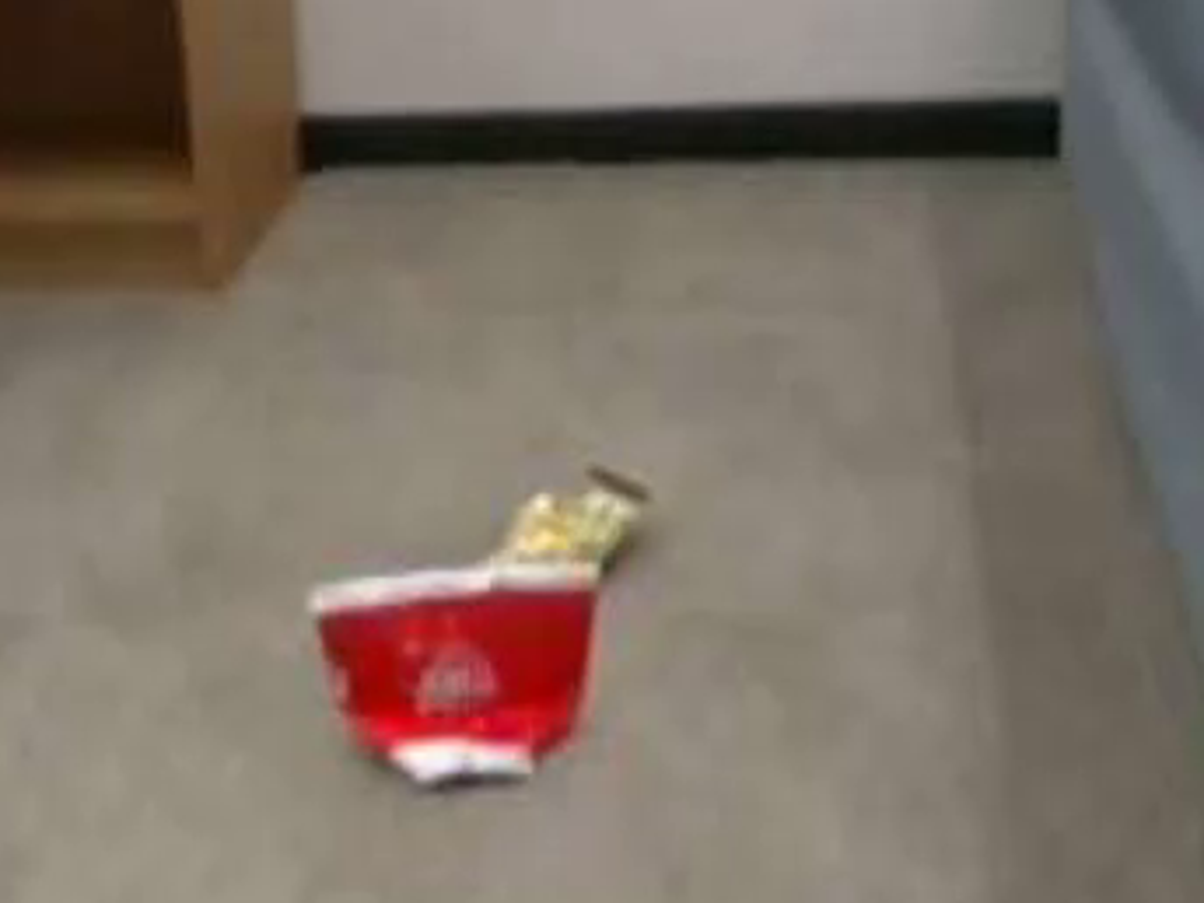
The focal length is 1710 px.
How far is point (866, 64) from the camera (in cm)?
180.7
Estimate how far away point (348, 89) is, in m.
1.940
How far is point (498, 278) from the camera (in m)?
1.641
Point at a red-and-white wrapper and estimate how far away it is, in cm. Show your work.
Location: (460, 663)
Endpoints: (333, 685), (591, 665)
Apparent span = √((591 − 333)² + (685 − 665)²) = 259 px
True span ≈ 15.4 cm
Depth = focal length × true span ÷ apparent span = 1710 × 15.4 ÷ 259 = 101.7 cm
